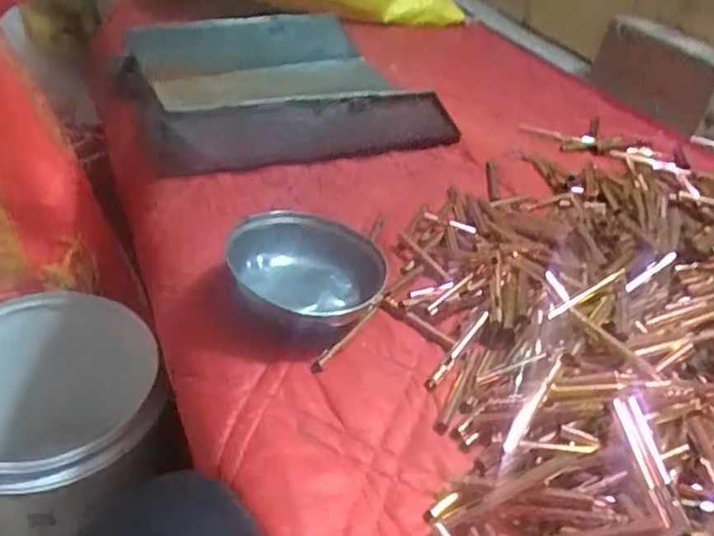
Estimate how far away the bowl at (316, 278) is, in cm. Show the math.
Edges: (226, 264), (388, 265)
Real size ~ 14.4 cm
Size in pixels = sqrt((388 - 226)**2 + (265 - 264)**2) = 162 px
Focal length ~ 660 px
Distance = focal length * real size / size in pixels = 660 * 14.4 / 162 = 58.7 cm
